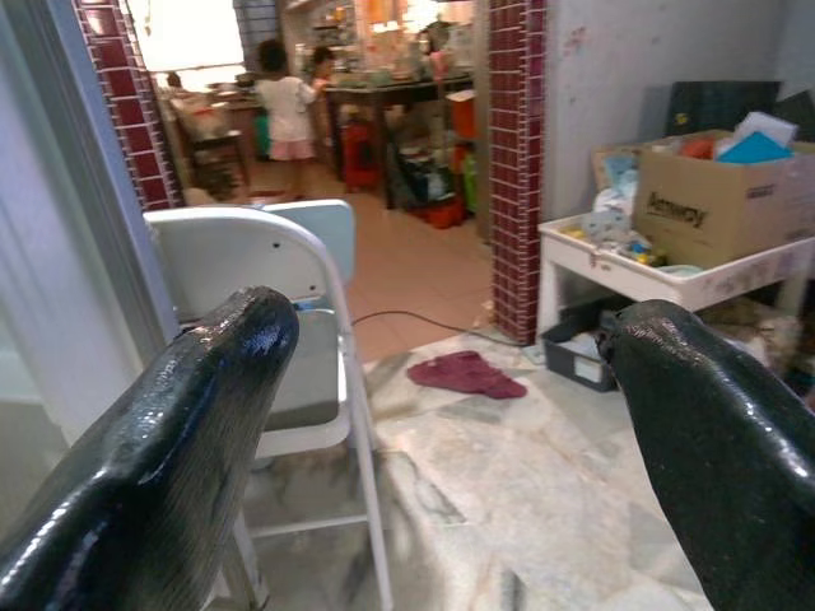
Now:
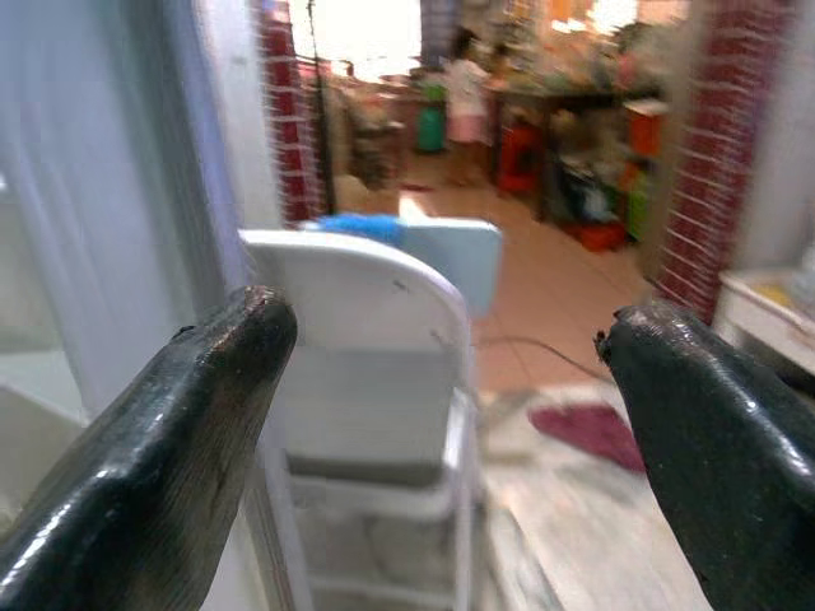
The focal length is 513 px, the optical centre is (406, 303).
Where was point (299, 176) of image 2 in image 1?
[158, 180]
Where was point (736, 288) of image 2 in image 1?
[548, 232]
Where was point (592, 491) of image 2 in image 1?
[468, 420]
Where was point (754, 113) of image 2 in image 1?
[538, 92]
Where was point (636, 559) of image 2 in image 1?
[509, 461]
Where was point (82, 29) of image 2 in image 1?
out of view
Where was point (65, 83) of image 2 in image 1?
out of view
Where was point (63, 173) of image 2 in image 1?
out of view
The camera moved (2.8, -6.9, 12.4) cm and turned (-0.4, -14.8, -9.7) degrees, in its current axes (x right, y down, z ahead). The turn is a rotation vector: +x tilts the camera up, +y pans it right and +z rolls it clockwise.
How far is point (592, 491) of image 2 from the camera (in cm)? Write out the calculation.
Match in image 1: (468, 420)
Lens distortion: small
Corrected for the turn = (468, 420) rotated by (0.4, 14.8, 9.7) degrees = (587, 444)
Parallax in y = 444 - 491 = -47 px
Pixels from centre = 444 - 303 = 141 px
Depth = (focal length * move down - pixels from centre * move ahead) / parallax = (513 * (-6.9) - 141 * 12.4) / (-47) = (-3539.7 - 1748.4) / (-47) = -5288.1 / (-47) = 112.5 cm
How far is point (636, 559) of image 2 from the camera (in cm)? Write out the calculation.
Match in image 1: (509, 461)
Lens distortion: small
Corrected for the turn = (509, 461) rotated by (0.4, 14.8, 9.7) degrees = (625, 498)
Parallax in y = 498 - 559 = -61 px
Pixels from centre = 498 - 303 = 195 px
Depth = (focal length * move down - pixels from centre * move ahead) / parallax = (513 * (-6.9) - 195 * 12.4) / (-61) = (-3539.7 - 2418) / (-61) = -5957.7 / (-61) = 97.7 cm
